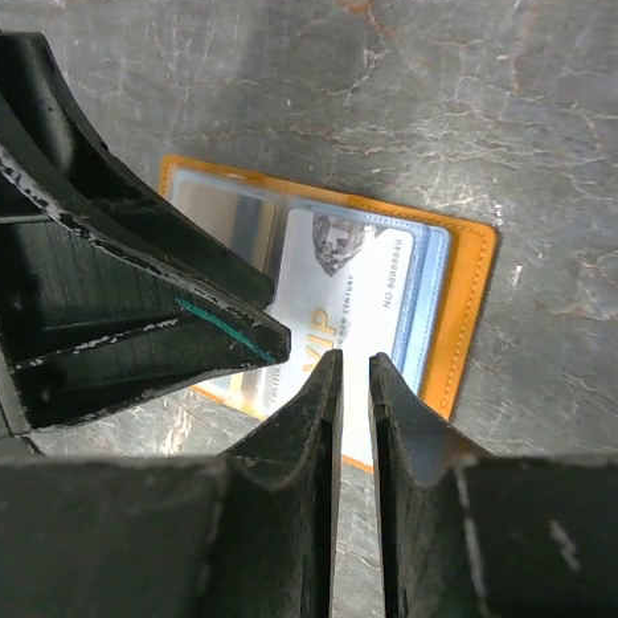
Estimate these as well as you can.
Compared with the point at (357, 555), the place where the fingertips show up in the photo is higher.
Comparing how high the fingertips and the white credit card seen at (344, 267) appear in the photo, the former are lower.
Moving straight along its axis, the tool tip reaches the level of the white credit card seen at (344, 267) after 2.2 in.
